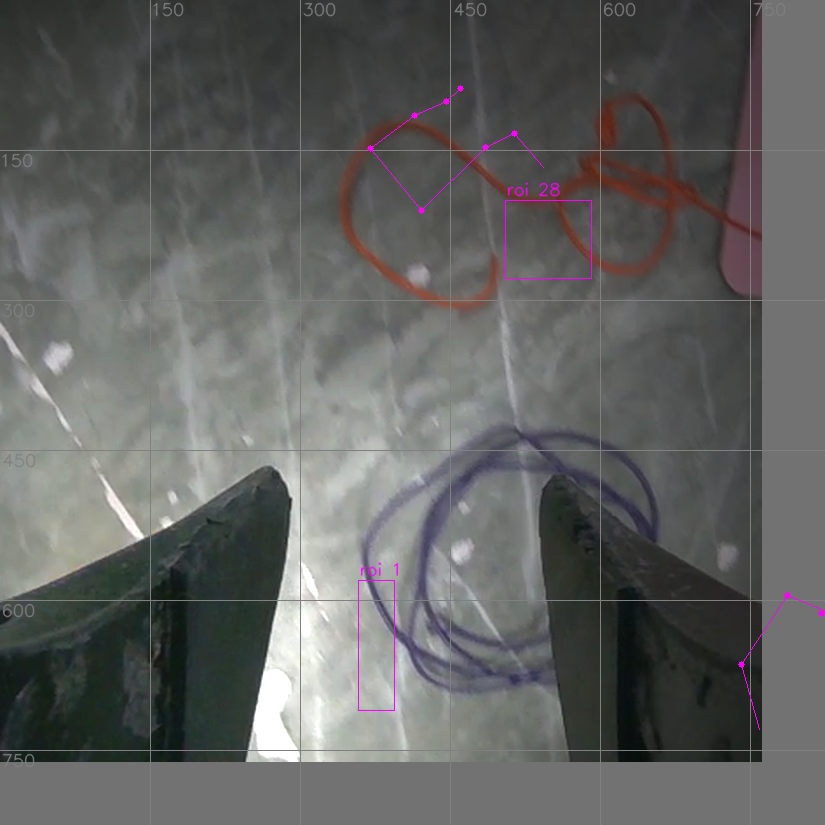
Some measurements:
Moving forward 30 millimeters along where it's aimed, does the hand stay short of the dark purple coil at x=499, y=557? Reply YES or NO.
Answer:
YES.
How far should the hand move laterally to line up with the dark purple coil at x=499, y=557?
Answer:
Right: 26 millimeters.
